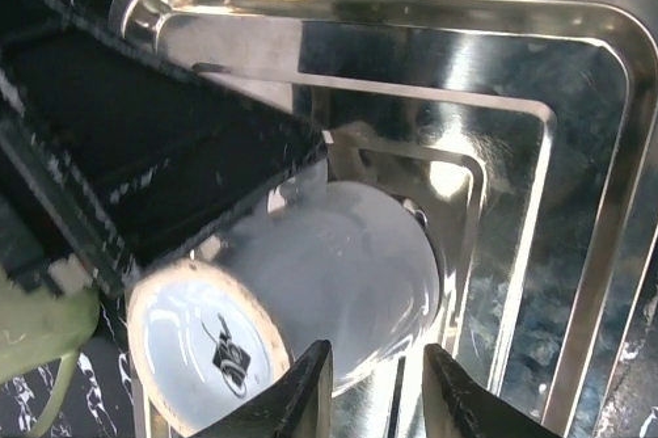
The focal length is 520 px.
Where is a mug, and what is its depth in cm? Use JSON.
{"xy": [334, 266], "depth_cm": 16.2}
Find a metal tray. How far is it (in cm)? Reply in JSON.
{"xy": [518, 101], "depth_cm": 18.6}
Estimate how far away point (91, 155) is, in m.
0.13
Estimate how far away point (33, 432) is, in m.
0.30
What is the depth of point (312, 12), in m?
0.21
